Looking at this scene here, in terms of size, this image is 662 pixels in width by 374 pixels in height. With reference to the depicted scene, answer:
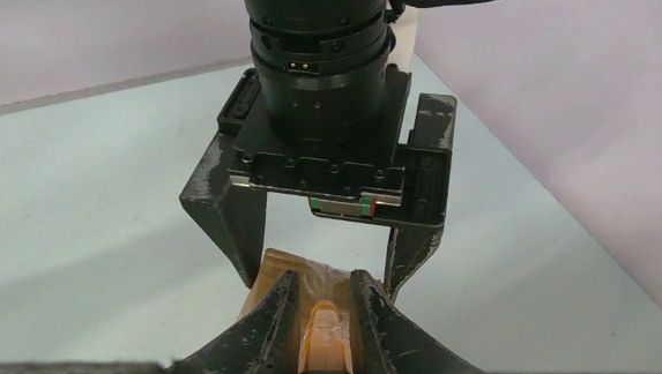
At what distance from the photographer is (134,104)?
1.824ft

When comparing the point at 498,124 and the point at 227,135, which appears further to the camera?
the point at 498,124

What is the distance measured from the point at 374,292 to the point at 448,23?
66.2 centimetres

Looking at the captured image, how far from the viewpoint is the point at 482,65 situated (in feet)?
2.247

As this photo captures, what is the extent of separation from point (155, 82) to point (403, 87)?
18.59 inches

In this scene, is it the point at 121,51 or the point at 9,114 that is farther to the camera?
the point at 121,51

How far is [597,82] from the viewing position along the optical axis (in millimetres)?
565

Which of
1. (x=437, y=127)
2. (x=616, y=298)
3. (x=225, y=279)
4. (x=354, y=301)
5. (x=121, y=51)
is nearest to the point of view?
(x=354, y=301)

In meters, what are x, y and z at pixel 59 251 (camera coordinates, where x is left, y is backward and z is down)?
(0.237, -0.427, 0.056)

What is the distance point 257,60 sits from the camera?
204mm

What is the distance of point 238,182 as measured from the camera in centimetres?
23.2

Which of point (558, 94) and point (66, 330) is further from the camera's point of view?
point (558, 94)

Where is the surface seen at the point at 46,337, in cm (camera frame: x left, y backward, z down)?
(22.3, -37.8, 11.8)

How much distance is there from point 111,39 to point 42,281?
12.07 inches

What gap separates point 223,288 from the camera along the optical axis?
17.41 inches

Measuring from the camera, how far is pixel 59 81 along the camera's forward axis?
584 millimetres

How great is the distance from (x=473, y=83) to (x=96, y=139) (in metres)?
0.488

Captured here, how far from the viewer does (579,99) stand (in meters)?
0.588

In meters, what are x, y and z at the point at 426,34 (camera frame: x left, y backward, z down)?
(-0.140, -0.748, -0.224)

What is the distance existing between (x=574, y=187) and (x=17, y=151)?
0.626 meters

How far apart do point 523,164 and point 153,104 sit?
18.70 inches

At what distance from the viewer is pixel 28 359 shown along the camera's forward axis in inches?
14.46

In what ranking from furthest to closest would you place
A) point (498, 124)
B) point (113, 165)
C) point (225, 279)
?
1. point (498, 124)
2. point (113, 165)
3. point (225, 279)
